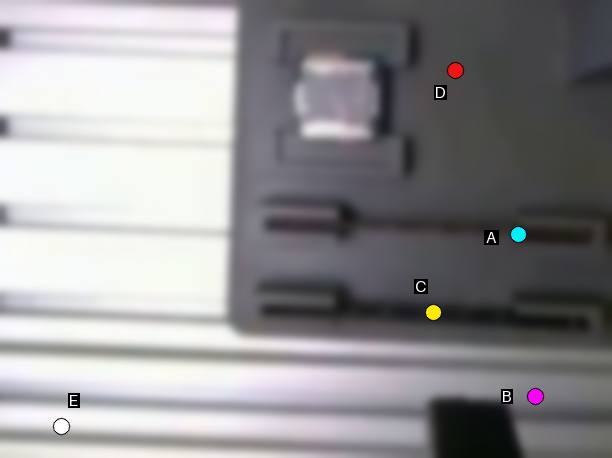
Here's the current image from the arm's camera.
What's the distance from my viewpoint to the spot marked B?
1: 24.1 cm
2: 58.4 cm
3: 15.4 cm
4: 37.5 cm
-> 4: 37.5 cm
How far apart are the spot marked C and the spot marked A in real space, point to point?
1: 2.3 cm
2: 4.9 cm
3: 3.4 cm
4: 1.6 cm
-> 2: 4.9 cm
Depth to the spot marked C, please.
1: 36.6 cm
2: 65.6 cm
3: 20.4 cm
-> 1: 36.6 cm
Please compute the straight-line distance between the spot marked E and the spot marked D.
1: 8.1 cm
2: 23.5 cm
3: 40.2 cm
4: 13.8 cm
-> 2: 23.5 cm
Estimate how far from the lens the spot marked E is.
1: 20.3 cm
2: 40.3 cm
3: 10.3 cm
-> 2: 40.3 cm
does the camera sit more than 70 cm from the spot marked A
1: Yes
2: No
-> 2: No
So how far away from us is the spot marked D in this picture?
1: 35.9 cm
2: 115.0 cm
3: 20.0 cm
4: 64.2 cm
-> 1: 35.9 cm
